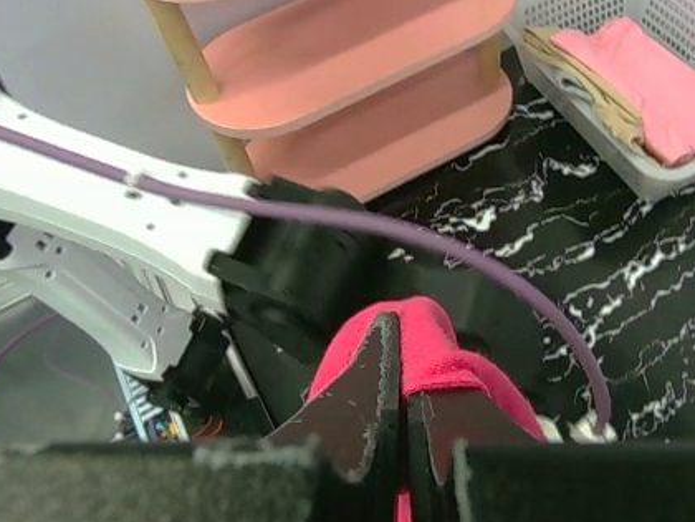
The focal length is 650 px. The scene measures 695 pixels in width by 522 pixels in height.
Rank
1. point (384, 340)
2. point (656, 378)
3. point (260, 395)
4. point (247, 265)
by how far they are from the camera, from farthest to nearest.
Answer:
point (260, 395) → point (656, 378) → point (247, 265) → point (384, 340)

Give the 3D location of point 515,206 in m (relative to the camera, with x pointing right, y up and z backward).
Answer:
(0.209, 0.068, -0.788)

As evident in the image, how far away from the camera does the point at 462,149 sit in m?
0.82

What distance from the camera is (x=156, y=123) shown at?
0.82 metres

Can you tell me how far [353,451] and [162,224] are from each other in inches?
11.04

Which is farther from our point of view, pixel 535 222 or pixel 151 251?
pixel 535 222

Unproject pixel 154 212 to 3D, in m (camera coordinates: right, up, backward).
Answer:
(-0.097, 0.025, -0.340)

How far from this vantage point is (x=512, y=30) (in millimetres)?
794

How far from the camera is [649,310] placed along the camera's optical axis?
2.243 ft

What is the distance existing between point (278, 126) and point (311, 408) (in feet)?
1.96

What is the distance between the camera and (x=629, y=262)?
71.8 centimetres

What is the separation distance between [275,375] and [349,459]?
678 millimetres

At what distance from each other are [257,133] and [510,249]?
320mm

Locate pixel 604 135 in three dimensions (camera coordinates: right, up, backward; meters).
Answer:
(0.287, 0.140, -0.695)

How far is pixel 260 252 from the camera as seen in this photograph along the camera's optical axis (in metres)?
0.33

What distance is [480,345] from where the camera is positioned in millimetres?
309

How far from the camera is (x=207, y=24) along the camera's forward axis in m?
0.75

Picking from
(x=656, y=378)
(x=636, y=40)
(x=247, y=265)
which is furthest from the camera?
(x=636, y=40)

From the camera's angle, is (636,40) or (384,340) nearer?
(384,340)

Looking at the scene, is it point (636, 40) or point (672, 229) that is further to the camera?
point (636, 40)

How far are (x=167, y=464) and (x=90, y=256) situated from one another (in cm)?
50.1

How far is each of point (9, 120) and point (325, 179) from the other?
0.49 meters

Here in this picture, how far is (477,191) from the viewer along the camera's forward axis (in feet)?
2.66
